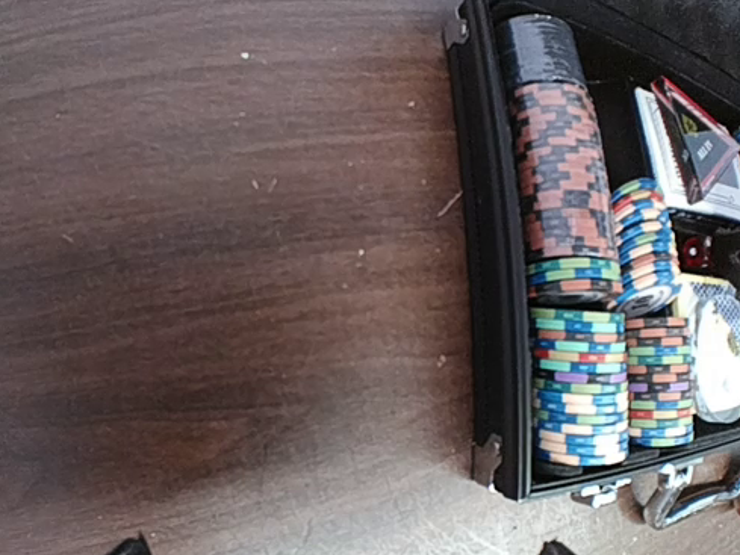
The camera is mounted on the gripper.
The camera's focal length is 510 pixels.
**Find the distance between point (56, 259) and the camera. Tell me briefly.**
0.146 metres, roughly.

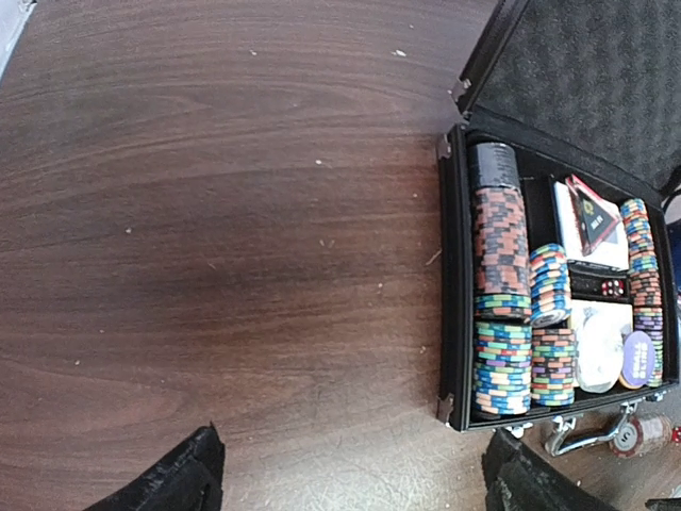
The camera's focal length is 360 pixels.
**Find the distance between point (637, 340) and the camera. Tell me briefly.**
0.231 metres, roughly.

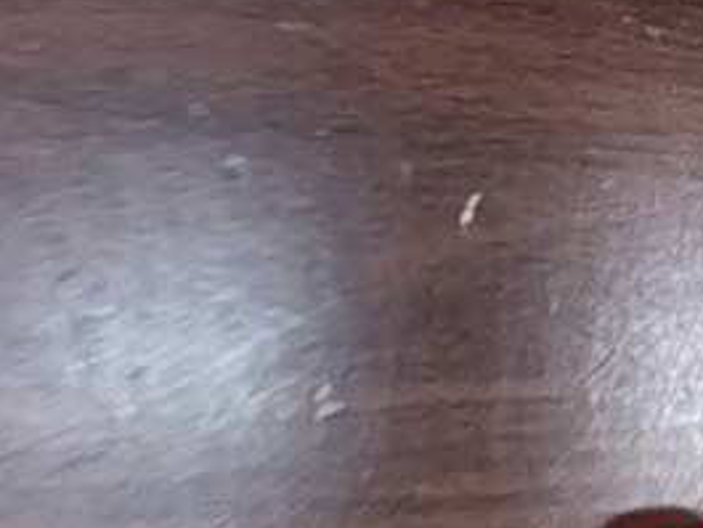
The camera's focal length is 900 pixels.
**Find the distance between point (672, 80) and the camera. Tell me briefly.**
0.109 metres, roughly.

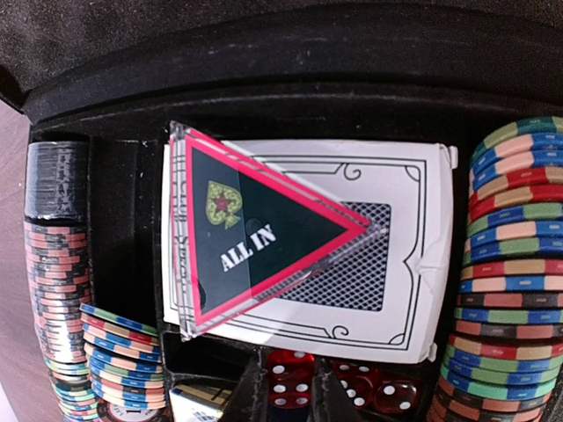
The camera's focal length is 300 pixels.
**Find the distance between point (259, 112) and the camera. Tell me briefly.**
0.080 metres, roughly.

